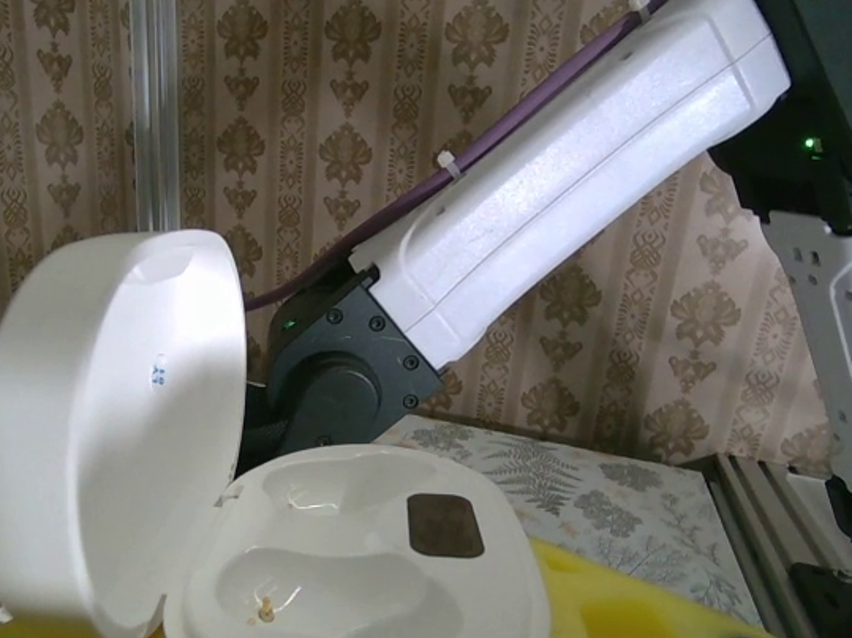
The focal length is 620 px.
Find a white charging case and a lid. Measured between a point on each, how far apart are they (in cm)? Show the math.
White charging case: at (340, 585), depth ≈ 6.4 cm
Lid: at (133, 316), depth ≈ 6.7 cm
Offset across the image ≈ 3.6 cm
Depth offset = 6.7 - 6.4 = 0.3 cm
Distance = sqrt(offset across the image^2 + depth offset^2) = sqrt(3.6^2 + 0.3^2) = 3.6 cm
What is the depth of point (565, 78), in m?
0.260
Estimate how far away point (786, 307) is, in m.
0.631
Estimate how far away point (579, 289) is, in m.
0.692
